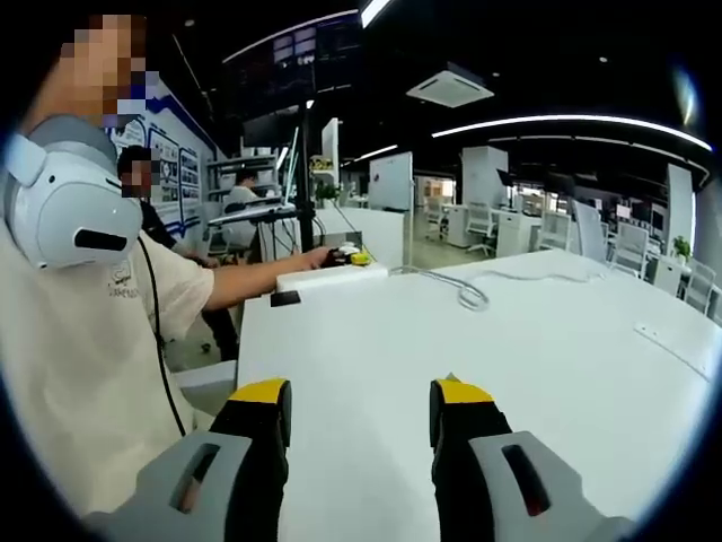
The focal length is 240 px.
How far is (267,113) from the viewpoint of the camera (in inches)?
25.99

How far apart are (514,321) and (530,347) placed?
71 mm

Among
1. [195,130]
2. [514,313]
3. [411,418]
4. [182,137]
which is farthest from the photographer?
[195,130]

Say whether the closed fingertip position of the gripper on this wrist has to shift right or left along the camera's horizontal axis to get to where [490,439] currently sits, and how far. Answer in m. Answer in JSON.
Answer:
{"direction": "right", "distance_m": 0.038}

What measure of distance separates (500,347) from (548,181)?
4.375 m

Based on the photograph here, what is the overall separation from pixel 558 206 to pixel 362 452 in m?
4.459

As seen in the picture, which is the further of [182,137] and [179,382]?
[182,137]

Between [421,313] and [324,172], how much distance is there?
3.165 metres

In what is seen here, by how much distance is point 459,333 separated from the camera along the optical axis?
285 millimetres

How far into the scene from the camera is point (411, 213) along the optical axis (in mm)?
2258

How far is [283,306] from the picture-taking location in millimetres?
364

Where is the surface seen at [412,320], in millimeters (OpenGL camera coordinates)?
(72, -63, -324)

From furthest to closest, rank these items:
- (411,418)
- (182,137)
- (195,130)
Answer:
(195,130) > (182,137) > (411,418)

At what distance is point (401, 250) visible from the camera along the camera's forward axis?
2.096m

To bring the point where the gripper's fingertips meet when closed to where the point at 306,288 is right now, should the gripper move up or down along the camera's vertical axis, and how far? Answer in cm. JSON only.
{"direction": "up", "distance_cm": 3.0}

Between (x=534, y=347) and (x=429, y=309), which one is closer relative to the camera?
(x=534, y=347)

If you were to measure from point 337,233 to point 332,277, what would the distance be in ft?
4.967

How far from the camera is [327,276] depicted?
0.458 metres

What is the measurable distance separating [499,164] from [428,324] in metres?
6.922

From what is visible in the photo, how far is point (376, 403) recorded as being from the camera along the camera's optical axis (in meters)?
0.183

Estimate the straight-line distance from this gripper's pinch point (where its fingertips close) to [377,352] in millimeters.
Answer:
131

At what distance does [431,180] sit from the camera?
5.216 meters

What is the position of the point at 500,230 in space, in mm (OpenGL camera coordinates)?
(2089, 660, -3082)

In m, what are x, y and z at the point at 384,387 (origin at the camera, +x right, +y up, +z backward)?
(0.022, -0.104, -0.202)

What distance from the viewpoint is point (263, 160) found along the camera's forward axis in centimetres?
421.2

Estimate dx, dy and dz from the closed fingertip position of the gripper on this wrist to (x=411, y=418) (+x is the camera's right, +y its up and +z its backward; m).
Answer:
(0.030, -0.061, -0.038)

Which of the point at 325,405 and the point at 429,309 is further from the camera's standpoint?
the point at 429,309
